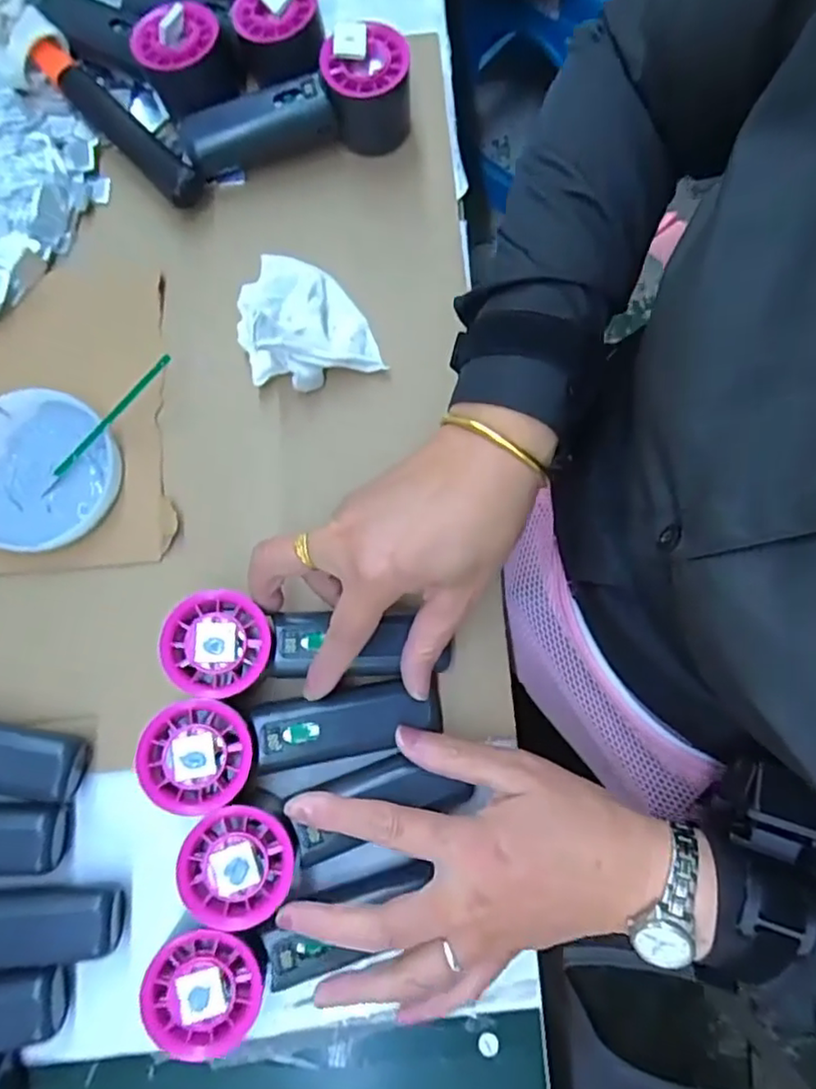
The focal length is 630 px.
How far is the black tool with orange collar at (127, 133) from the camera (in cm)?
44.4
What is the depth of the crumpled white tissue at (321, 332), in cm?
40.7
